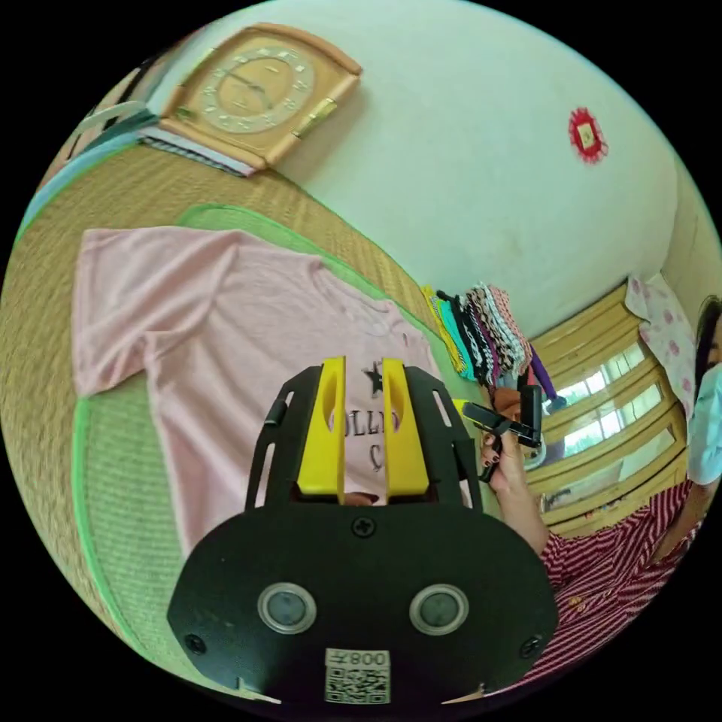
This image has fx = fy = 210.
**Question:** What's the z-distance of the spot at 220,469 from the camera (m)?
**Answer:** I'd estimate 0.125 m.

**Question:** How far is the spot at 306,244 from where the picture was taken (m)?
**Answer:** The depth is 0.342 m.

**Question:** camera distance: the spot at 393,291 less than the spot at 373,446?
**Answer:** no

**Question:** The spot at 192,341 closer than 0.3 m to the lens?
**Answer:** yes

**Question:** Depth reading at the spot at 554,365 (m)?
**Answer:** Close to 1.222 m.

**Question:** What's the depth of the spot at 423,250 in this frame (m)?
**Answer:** I'd say 0.685 m.

